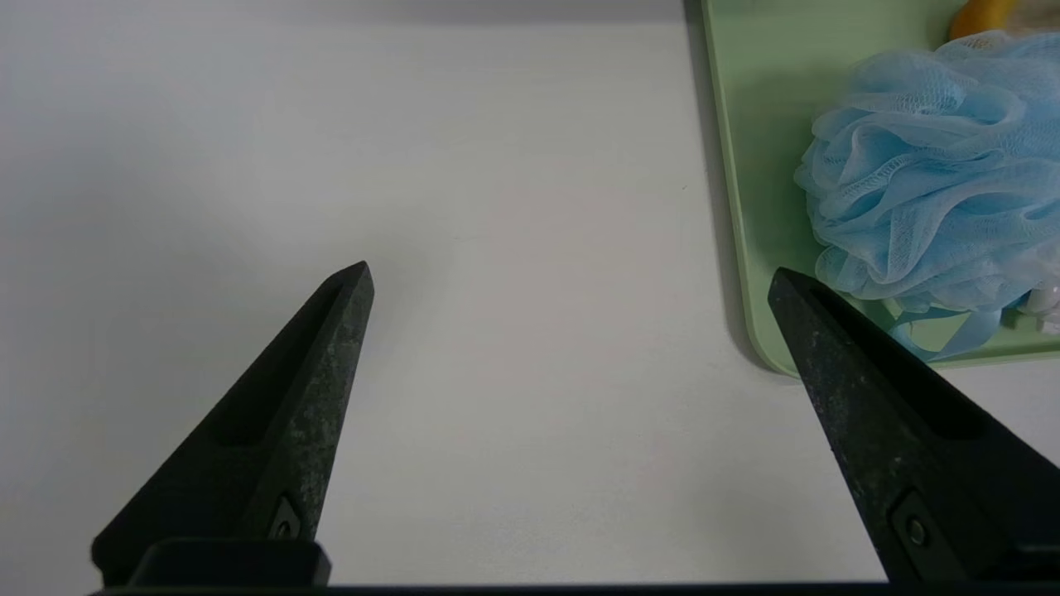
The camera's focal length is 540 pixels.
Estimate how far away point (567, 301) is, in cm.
29.5
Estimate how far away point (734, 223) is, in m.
0.309
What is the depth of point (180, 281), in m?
0.272
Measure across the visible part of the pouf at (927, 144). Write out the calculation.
True span ≈ 13.4 cm
Edge pixels: (927, 50), (927, 317)
Span in the image = 317 − 50 = 267 px
